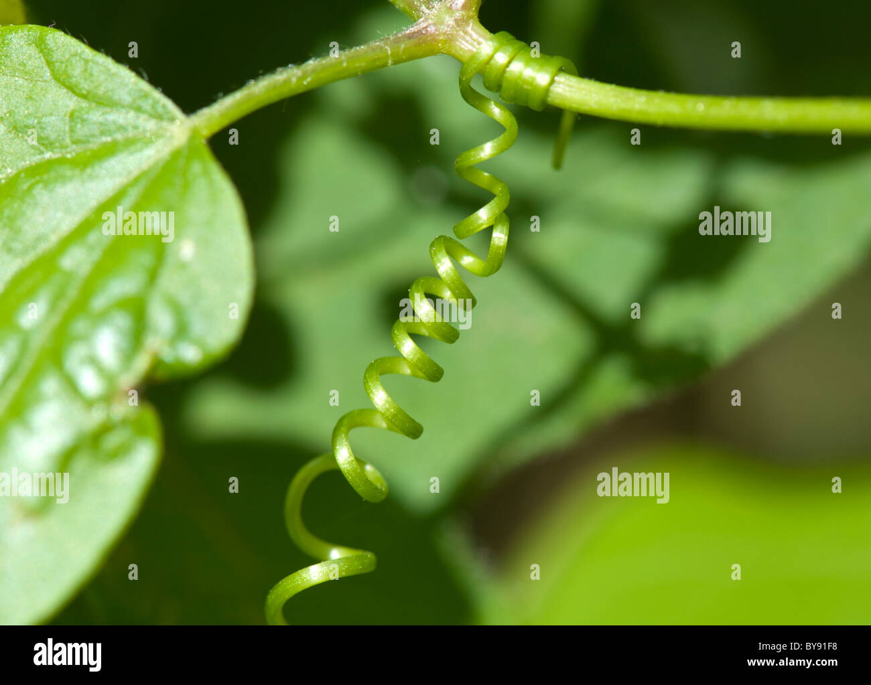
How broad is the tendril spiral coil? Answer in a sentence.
The tendril spiral coil is approximately 0.4cm in width.
